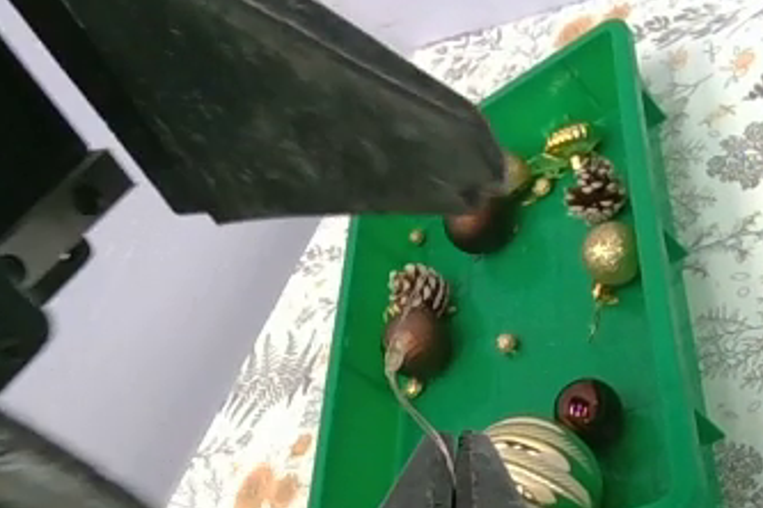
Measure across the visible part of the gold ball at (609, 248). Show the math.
True span ~ 3.9 cm
Opposite edges: (609, 223), (609, 289)
Apparent span = 289 - 223 = 66 px
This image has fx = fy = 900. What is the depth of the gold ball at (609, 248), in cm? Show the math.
Distance = focal length * true span / apparent span = 900 * 3.9 / 66 = 53.2 cm
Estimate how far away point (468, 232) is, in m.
0.63
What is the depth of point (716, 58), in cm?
60.8
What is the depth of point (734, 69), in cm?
58.9
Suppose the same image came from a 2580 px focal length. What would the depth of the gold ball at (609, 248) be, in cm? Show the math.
Distance = focal length * true span / apparent span = 2580 * 3.9 / 66 = 152.5 cm
